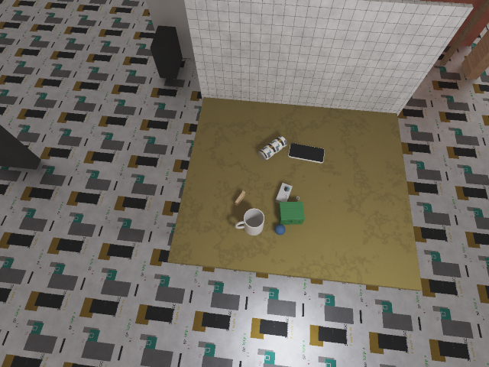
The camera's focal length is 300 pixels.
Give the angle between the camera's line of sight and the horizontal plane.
64°.
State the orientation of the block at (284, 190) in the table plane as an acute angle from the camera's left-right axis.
68°.
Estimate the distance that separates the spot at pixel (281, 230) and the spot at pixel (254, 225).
4.6 in.
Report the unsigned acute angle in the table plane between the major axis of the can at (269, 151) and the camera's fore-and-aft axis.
50°.
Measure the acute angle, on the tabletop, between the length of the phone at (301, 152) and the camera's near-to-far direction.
77°.
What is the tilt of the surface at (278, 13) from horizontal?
90°.
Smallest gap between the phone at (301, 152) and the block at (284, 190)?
5.8 in.
